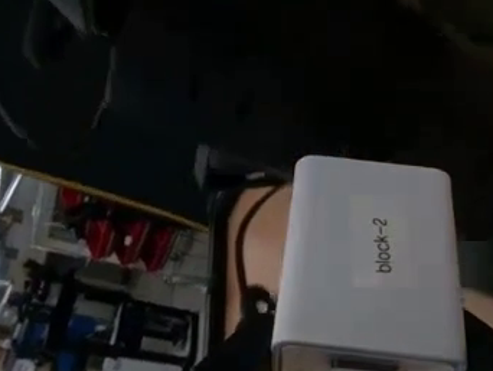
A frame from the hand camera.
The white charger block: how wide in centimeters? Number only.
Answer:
3.4
